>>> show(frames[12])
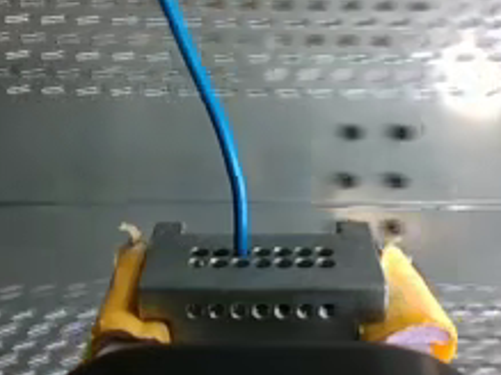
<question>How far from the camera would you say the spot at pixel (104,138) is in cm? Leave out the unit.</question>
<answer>41.1</answer>
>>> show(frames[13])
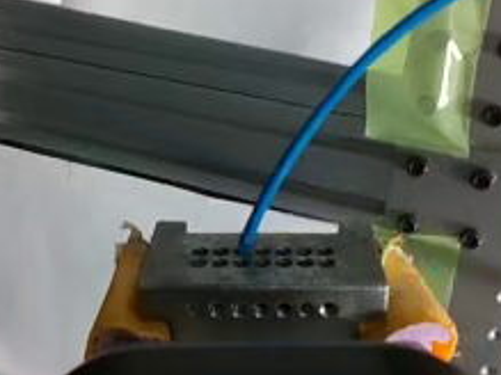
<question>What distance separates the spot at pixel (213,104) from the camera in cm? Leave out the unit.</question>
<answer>37.9</answer>
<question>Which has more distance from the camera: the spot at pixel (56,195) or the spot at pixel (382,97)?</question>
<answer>spot at pixel (56,195)</answer>
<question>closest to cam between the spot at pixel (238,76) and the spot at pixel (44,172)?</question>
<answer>spot at pixel (238,76)</answer>
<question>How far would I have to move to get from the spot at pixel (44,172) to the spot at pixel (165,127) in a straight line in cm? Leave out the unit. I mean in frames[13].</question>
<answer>9.5</answer>
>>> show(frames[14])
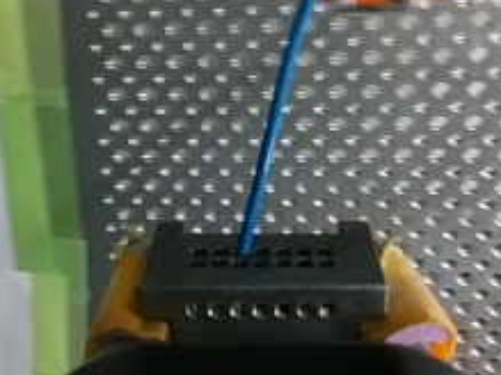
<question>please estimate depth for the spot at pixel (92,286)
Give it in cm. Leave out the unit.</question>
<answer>47.9</answer>
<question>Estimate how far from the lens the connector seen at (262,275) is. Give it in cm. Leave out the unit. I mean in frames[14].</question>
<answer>11.6</answer>
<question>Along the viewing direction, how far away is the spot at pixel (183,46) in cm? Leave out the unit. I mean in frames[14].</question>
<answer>42.1</answer>
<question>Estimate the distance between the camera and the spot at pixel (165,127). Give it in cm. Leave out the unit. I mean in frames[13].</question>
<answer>39.7</answer>
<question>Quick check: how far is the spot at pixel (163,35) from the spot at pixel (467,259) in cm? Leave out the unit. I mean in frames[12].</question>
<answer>23.5</answer>
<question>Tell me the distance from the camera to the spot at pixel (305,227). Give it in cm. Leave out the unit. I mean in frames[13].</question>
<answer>36.5</answer>
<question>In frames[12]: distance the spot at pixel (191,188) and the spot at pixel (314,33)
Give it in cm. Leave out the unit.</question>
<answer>11.9</answer>
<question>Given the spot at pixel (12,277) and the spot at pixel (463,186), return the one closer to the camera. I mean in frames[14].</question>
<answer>spot at pixel (463,186)</answer>
